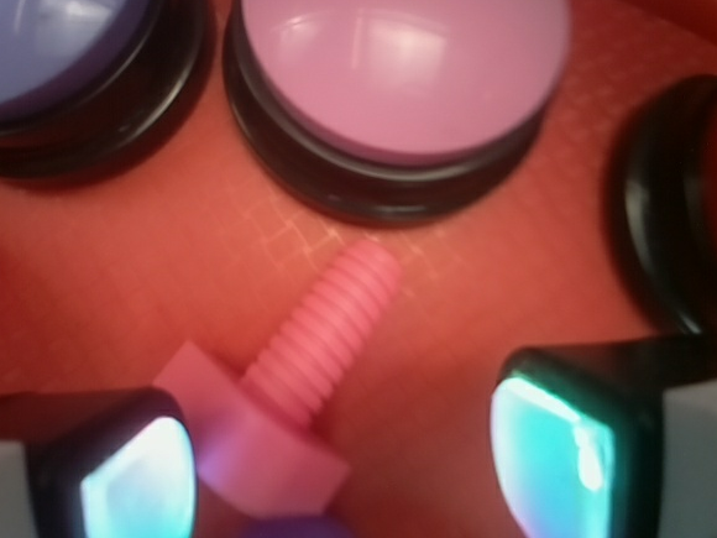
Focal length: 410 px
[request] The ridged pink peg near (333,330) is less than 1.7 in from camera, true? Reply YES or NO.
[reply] NO.
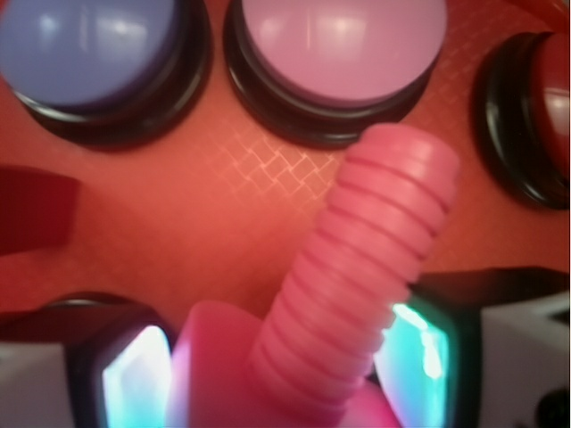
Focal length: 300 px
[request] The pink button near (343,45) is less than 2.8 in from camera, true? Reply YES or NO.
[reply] NO.
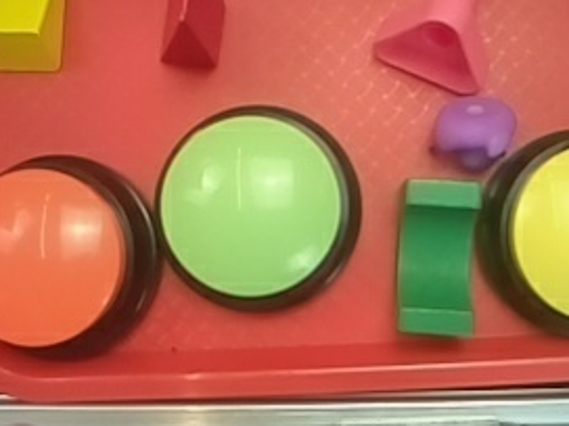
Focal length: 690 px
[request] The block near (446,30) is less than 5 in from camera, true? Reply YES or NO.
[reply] NO.
